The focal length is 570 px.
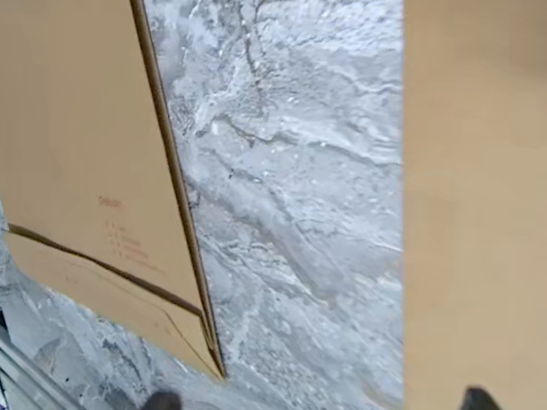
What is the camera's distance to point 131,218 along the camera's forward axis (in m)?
0.313

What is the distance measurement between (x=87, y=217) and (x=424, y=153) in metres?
0.239

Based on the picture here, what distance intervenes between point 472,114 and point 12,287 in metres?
0.461

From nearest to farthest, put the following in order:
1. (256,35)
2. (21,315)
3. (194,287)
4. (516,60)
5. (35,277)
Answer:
(516,60) < (256,35) < (194,287) < (35,277) < (21,315)

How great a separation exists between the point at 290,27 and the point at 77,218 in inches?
8.70

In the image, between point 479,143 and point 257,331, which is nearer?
point 479,143

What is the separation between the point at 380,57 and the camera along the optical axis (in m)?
0.167

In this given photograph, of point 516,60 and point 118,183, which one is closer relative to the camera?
point 516,60

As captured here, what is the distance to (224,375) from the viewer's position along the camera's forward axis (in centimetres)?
30.9

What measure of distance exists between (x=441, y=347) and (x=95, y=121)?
0.202 metres

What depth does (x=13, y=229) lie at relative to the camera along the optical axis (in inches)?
17.80

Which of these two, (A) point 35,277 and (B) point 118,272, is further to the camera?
(A) point 35,277

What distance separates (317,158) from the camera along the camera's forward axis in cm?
20.2

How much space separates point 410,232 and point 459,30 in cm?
6.5

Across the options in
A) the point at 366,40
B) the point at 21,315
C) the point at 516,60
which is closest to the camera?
the point at 516,60

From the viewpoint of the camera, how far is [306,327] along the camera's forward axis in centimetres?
24.5

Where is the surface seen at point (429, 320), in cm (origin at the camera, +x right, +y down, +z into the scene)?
(5.3, 3.5, 19.4)

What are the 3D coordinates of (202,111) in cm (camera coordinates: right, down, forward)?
(-3.0, -3.8, 23.9)

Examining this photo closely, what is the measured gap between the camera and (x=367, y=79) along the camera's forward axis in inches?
6.86

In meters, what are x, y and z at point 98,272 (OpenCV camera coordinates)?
(-0.103, 0.034, 0.362)

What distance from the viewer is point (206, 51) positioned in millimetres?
224

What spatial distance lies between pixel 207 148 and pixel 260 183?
0.032 metres

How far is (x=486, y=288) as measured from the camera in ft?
0.568
